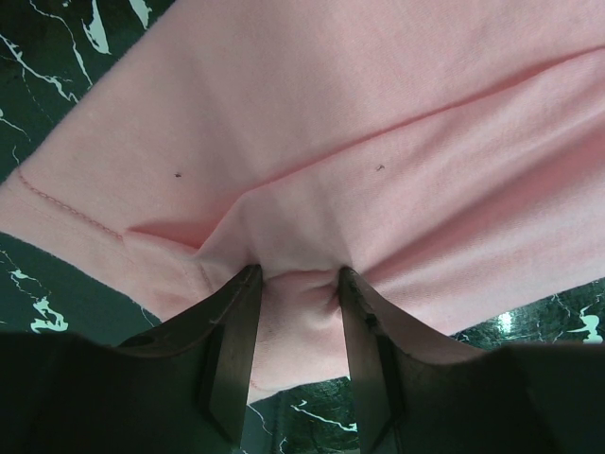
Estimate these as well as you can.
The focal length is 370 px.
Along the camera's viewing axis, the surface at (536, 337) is 0.170m out.
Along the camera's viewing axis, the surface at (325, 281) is 0.146m out.
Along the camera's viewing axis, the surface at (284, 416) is 0.220m out.
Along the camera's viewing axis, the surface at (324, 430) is 0.229m out.
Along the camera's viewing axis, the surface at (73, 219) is 0.137m out.
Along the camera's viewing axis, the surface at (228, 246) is 0.137m out.
